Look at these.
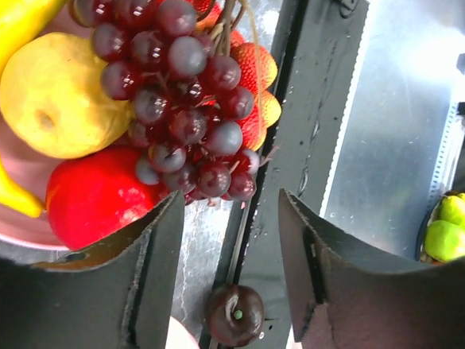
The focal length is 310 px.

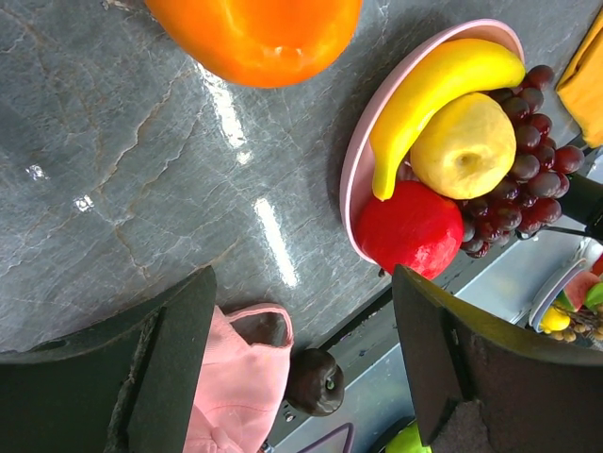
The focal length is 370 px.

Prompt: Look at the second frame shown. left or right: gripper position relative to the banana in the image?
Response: left

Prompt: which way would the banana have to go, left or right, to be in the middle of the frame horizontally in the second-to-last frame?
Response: right

